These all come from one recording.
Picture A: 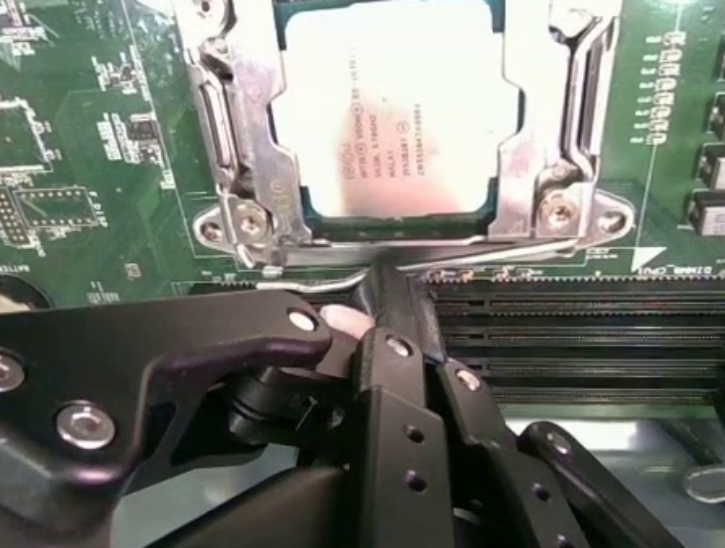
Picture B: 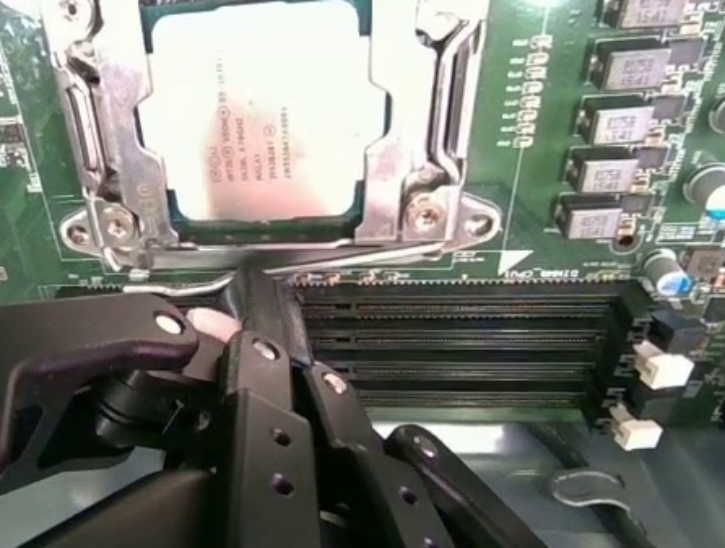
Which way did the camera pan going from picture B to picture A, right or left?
left

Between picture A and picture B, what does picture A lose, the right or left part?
right

